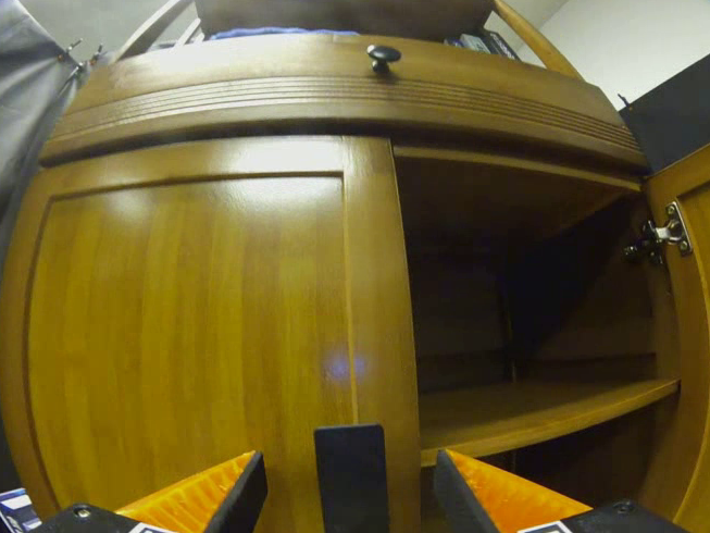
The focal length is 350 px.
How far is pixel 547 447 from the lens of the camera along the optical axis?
379 mm

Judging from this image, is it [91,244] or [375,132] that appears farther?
[375,132]

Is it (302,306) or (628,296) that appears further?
(628,296)

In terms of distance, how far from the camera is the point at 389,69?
9.19 inches

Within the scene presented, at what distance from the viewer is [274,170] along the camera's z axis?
7.76 inches

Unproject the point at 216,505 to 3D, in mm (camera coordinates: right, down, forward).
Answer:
(-48, 92, 86)

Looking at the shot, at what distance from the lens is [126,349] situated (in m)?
0.153

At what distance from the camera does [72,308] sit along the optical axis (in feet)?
0.503

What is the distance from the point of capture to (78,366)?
5.66 inches

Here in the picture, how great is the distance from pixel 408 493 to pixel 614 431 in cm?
29.7

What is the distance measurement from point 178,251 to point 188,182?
51 millimetres

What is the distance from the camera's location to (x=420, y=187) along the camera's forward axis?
279 millimetres

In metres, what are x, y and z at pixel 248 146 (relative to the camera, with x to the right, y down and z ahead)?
(-0.066, -0.087, 0.201)

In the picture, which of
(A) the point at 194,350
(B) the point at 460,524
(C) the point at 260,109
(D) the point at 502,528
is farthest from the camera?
(C) the point at 260,109

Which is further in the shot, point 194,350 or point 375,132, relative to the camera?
point 375,132

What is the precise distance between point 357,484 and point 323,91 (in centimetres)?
26.0

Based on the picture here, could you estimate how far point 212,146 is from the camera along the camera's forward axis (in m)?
0.198

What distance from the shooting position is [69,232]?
167mm

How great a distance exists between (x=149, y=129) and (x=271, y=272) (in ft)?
0.491

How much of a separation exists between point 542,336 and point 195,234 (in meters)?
0.450

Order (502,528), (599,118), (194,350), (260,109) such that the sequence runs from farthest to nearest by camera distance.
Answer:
(599,118), (260,109), (194,350), (502,528)

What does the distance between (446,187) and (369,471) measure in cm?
24.6

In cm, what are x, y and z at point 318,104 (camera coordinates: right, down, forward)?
(-2.4, -12.4, 21.0)
